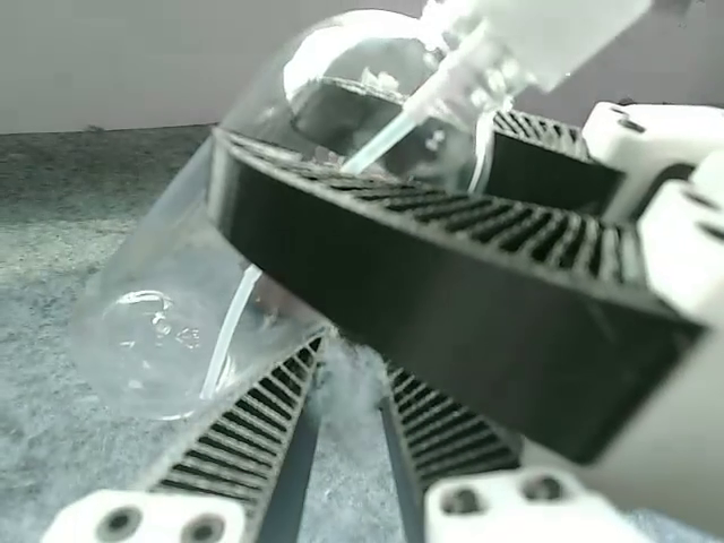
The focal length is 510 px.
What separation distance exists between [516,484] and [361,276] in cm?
4.1

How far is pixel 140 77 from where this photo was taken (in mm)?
440

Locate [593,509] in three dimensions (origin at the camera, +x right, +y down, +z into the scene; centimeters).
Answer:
(3.3, 3.4, 7.3)

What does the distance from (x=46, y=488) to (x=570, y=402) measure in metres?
0.228

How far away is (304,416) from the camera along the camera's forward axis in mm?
109

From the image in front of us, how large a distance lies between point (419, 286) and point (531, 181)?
0.058 meters

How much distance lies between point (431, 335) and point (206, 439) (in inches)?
2.05

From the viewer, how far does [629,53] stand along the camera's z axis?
2.750 feet

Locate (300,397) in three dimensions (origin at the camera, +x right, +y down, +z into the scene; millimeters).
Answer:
(-13, 28, 111)

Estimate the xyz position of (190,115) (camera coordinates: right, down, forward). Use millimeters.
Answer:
(-162, -146, 485)

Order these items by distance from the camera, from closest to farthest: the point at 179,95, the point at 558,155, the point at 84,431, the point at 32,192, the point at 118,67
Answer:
1. the point at 558,155
2. the point at 84,431
3. the point at 32,192
4. the point at 118,67
5. the point at 179,95

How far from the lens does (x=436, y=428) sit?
0.319 feet

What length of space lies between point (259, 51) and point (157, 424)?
1.221 feet

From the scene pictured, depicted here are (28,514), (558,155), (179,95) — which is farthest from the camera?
(179,95)

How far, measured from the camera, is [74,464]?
0.728 ft

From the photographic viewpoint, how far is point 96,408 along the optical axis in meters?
0.246

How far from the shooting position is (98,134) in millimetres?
454

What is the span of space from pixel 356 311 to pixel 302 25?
498mm

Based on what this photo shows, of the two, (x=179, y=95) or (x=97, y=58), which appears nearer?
(x=97, y=58)

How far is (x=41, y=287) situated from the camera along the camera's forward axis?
302 mm

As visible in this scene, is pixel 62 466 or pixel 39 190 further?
pixel 39 190

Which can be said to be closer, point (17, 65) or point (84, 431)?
point (84, 431)

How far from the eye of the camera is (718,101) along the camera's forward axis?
1.164 meters
